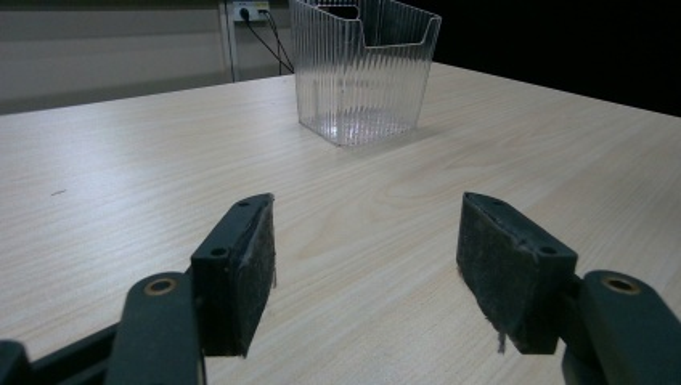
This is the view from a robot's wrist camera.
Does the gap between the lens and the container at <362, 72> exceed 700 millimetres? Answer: No.
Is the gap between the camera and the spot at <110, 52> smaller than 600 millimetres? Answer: No.
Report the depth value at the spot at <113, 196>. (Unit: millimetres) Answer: 231
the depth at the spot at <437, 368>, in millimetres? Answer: 140
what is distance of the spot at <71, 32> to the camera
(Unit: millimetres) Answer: 1212
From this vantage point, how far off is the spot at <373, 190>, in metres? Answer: 0.255
